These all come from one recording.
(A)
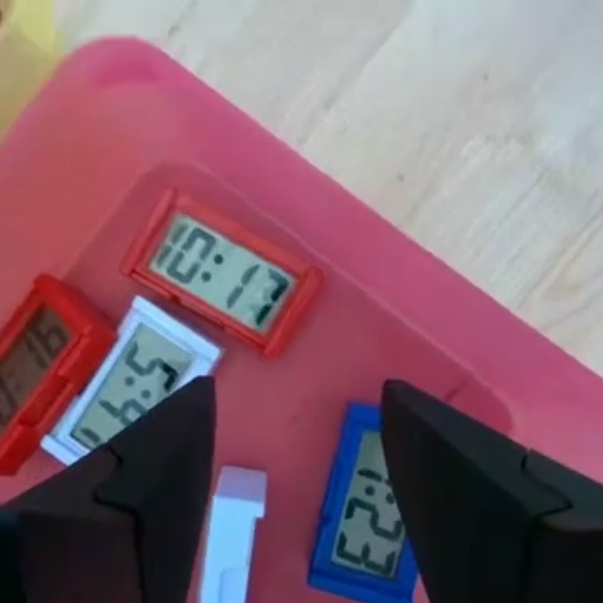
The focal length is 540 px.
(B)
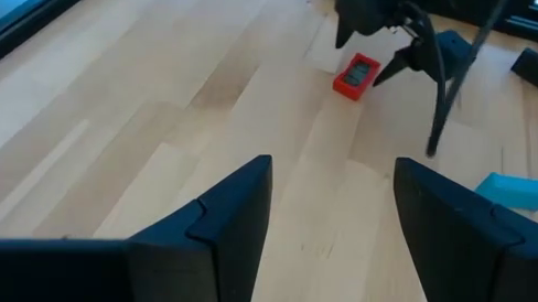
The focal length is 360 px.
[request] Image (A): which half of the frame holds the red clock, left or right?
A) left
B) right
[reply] A) left
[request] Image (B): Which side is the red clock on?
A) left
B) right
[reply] B) right
